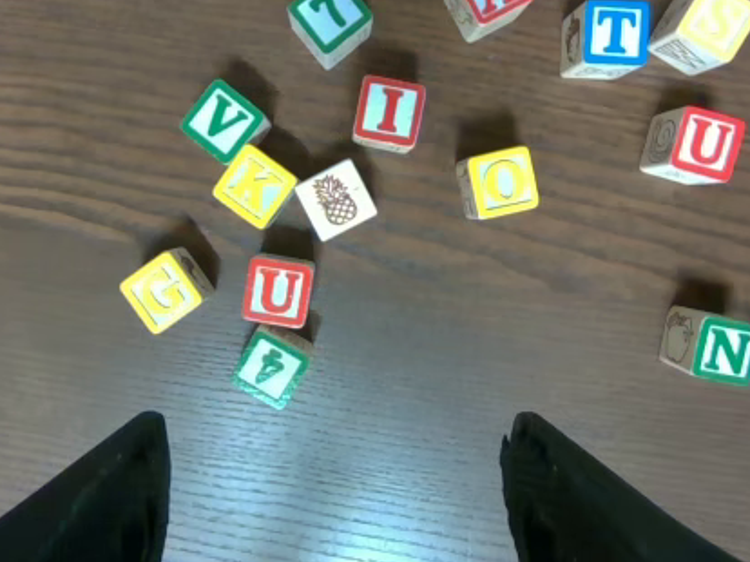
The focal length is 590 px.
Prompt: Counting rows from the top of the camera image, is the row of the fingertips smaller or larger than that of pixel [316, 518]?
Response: The row number is smaller for the fingertips.

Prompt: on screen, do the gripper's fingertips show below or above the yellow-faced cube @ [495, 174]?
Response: In the image, the gripper's fingertips are below the yellow-faced cube @ [495, 174].

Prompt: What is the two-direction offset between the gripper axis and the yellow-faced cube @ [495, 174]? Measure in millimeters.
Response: The gripper should go 77 millimeters right and 23 millimeters down.

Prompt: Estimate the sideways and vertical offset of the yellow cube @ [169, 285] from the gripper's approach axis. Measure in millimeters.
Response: The alignment correction needed for the yellow cube @ [169, 285] in the tool frame is 77 millimeters left and 72 millimeters down.

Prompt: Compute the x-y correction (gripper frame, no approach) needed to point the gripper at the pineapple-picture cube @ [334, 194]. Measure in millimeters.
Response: 1 millimeter right / 32 millimeters down.

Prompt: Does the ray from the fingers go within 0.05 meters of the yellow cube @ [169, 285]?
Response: No.

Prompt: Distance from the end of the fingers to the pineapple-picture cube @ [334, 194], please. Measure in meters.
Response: Around 0.191 meters.

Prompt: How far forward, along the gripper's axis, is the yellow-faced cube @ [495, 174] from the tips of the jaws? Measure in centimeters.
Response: Around 19.2 centimeters.

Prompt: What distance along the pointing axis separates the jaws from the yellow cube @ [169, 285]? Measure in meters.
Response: Around 0.172 meters.

